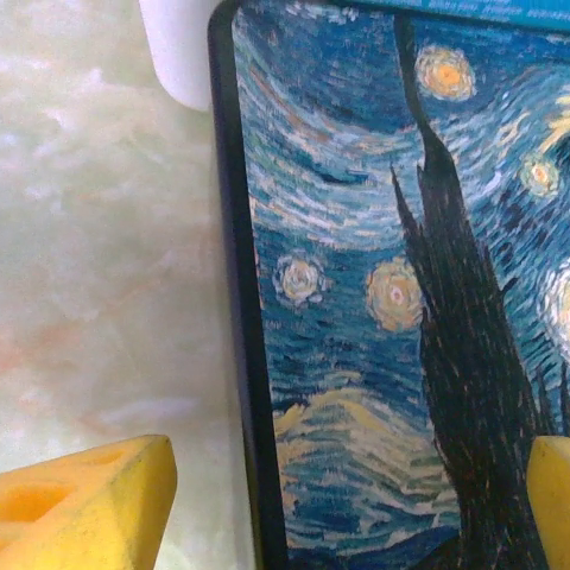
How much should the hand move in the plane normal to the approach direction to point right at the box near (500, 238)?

Right: 0.037 metres; up: 0.026 metres

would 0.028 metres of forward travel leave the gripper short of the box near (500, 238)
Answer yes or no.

Yes

